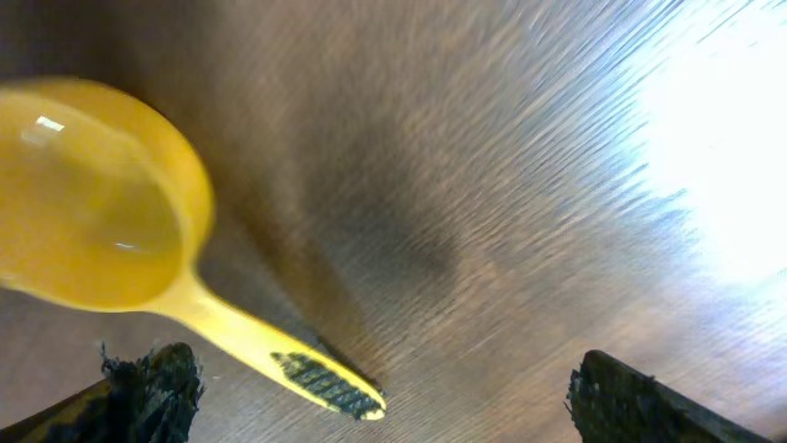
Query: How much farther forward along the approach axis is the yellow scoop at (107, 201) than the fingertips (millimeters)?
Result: 36
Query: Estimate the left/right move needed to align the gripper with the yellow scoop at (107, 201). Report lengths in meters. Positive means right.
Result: -0.083
